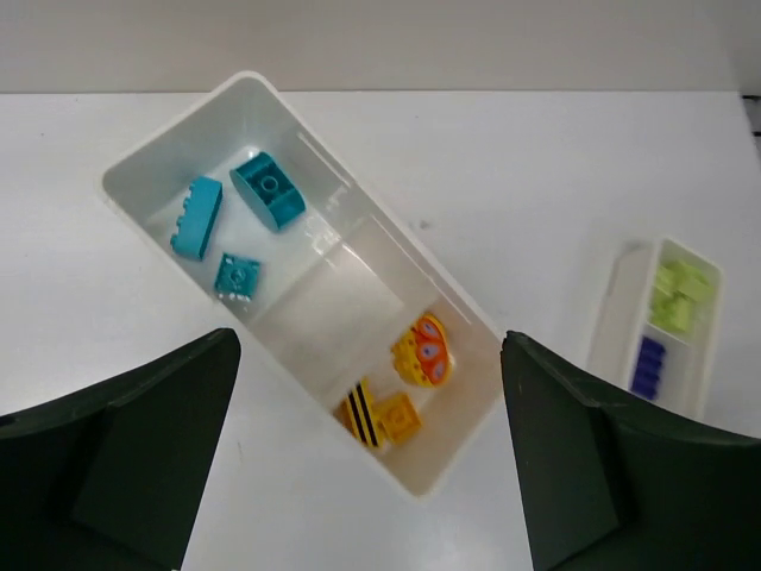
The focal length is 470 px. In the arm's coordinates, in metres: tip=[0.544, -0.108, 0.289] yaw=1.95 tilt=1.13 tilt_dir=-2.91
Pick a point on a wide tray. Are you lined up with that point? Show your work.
Wide tray: at (322, 314)
Spot straight below the gripper: (289, 370)
Gap right in the picture ≈ 0.037 m
Gap up in the picture ≈ 0.055 m
Picture right, in the arm's axes = (cos(yaw), sin(yaw)) = (cos(1.95), sin(1.95)) = (-0.370, 0.929)
Picture up, in the arm's axes = (-sin(yaw), cos(yaw)) = (-0.929, -0.370)
Move = gap right · picture right + gap up · picture up = 0.037 · (-0.370, 0.929) + 0.055 · (-0.929, -0.370) = (-0.065, 0.014) m
Goal = tip + move = (0.544, -0.108) + (-0.065, 0.014) = (0.479, -0.094) m
Length of the move = √((-0.065)² + 0.014²) = 0.066 m
Lined up (within 0.02 m)? 0.066 ≥ 0.02, so no
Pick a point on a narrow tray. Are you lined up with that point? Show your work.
Narrow tray: at (618, 309)
Spot straight below the gripper: (289, 370)
Gap right in the picture ≈ 0.345 m
Gap up in the picture ≈ 0.076 m
Picture right, in the arm's axes = (cos(yaw), sin(yaw)) = (cos(1.95), sin(1.95)) = (-0.370, 0.929)
Picture up, in the arm's axes = (-sin(yaw), cos(yaw)) = (-0.929, -0.370)
Move = gap right · picture right + gap up · picture up = 0.345 · (-0.370, 0.929) + 0.076 · (-0.929, -0.370) = (-0.198, 0.292) m
Goal = tip + move = (0.544, -0.108) + (-0.198, 0.292) = (0.346, 0.184) m
Length of the move = √((-0.198)² + 0.292²) = 0.353 m
Lined up (within 0.02 m)? 0.353 ≥ 0.02, so no
